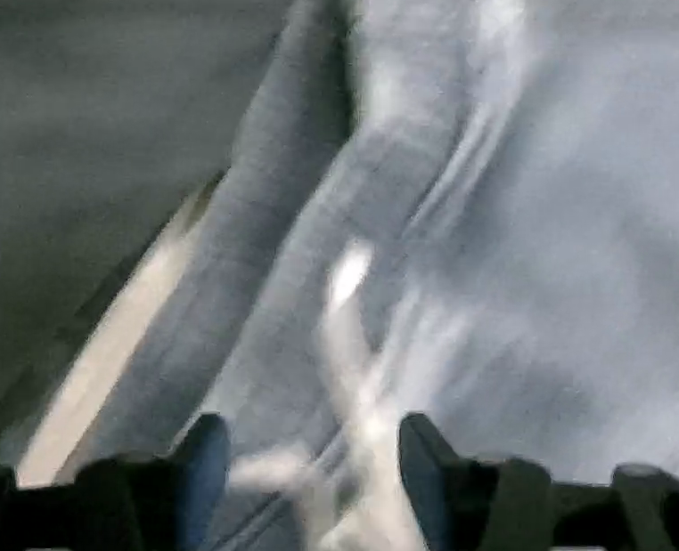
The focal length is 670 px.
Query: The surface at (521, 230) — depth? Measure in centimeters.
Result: roughly 21.5 centimeters
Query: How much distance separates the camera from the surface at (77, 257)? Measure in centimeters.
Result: roughly 19.8 centimeters
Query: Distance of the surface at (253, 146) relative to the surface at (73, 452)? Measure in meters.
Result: roughly 0.127 meters
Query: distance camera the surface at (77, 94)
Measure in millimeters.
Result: roughly 161 millimeters
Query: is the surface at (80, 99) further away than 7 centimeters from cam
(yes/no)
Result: yes
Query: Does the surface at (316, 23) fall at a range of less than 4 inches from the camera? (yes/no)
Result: no
